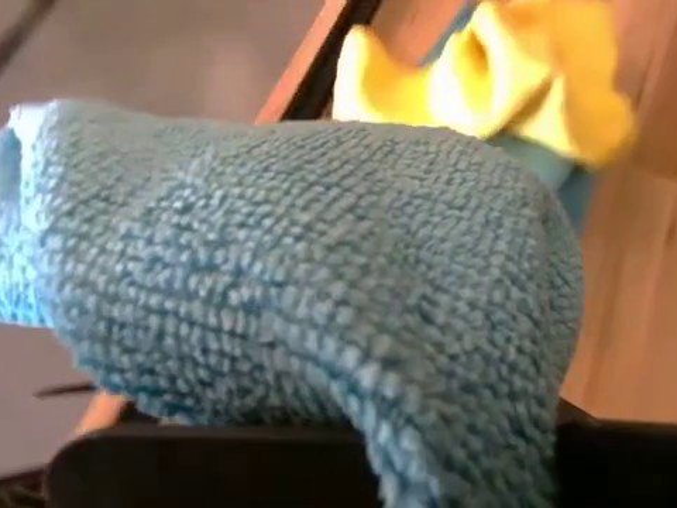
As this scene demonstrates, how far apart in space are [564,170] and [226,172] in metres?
0.263

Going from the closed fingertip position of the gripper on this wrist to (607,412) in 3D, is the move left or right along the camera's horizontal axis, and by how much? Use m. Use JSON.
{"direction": "right", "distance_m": 0.154}

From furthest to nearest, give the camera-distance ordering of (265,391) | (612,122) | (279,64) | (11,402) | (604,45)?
(279,64)
(11,402)
(604,45)
(612,122)
(265,391)

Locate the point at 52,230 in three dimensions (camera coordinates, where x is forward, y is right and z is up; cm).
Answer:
(7.7, -4.5, 0.4)

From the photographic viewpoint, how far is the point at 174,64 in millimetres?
1456

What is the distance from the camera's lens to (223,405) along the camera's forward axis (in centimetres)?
7.0

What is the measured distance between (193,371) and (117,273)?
1.9 centimetres

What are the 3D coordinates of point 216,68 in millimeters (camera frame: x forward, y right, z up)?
(1439, -368, 566)

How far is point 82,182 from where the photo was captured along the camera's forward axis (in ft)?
0.271

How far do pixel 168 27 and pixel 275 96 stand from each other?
1.377 metres

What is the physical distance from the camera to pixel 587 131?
282mm

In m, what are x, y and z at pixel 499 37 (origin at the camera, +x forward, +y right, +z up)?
(0.280, 0.102, 0.137)

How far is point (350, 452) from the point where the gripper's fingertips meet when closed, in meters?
0.076

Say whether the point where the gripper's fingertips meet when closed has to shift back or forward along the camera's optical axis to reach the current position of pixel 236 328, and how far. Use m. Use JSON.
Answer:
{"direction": "back", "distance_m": 0.040}

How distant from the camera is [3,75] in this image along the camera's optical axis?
148.8cm

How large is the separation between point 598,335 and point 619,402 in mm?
45

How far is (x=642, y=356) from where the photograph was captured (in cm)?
28.7

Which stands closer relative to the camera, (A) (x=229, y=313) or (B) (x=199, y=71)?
(A) (x=229, y=313)

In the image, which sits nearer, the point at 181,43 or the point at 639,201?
the point at 639,201

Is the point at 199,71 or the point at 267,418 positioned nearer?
the point at 267,418

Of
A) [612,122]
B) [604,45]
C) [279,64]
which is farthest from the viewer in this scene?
[279,64]

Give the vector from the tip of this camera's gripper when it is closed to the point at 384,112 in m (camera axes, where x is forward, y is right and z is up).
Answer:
(0.205, 0.010, 0.117)

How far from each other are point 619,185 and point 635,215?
2.5 cm

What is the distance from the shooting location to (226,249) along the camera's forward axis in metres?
0.072

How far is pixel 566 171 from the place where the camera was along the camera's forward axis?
0.930 feet

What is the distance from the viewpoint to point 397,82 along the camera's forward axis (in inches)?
12.95

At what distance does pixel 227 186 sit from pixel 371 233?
0.026m
